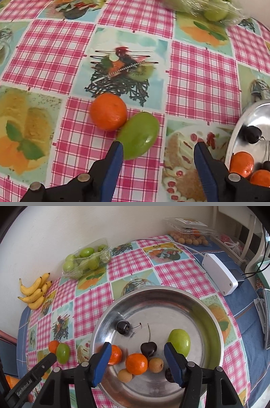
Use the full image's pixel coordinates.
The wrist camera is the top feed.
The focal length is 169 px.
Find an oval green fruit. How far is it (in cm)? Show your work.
Position in the image: (138, 139)
Edge pixels: (123, 125), (151, 147)
Apparent size = √((151 - 123)² + (147 - 125)²) = 36 px
Real size ≈ 3.5 cm
Depth = focal length · real size / apparent size = 169 · 3.5 / 36 = 16.4 cm
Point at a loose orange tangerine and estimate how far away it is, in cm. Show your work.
Position in the image: (109, 111)
Edge pixels: (95, 125), (121, 99)
Apparent size = √((121 - 95)² + (125 - 99)²) = 37 px
Real size ≈ 3.8 cm
Depth = focal length · real size / apparent size = 169 · 3.8 / 37 = 17.4 cm
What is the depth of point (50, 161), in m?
0.154
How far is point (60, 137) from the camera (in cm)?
16.8
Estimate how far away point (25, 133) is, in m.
0.155
